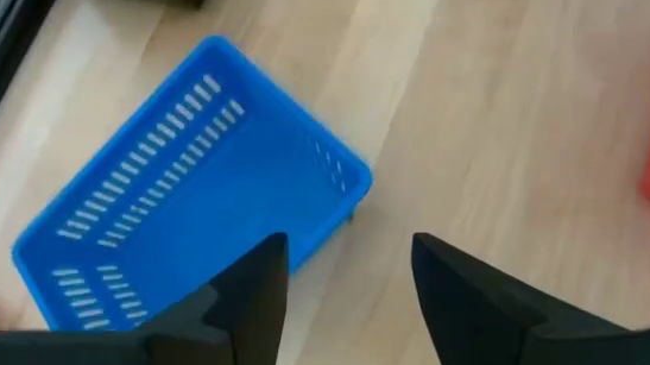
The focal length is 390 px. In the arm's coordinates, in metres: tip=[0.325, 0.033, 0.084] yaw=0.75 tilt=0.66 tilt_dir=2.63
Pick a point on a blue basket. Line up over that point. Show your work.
Blue basket: at (221, 170)
Where the gripper would land: (379, 273)
Gap right in the image ≈ -0.093 m
Gap up in the image ≈ 0.063 m
Image right, in the arm's axes = (cos(yaw), sin(yaw)) = (cos(0.75), sin(0.75)) = (0.732, 0.682)
Image up, in the arm's axes = (-sin(yaw), cos(yaw)) = (-0.682, 0.732)
Move = gap right × image right + gap up × image up = -0.093 × (0.732, 0.682) + 0.063 × (-0.682, 0.732) = (-0.111, -0.017) m
New position = tip + move = (0.325, 0.033) + (-0.111, -0.017) = (0.214, 0.016) m
Length of the move = √((-0.111)² + (-0.017)²) = 0.112 m
Already lined up (within 0.02 m)? 0.112 ≥ 0.02, so no
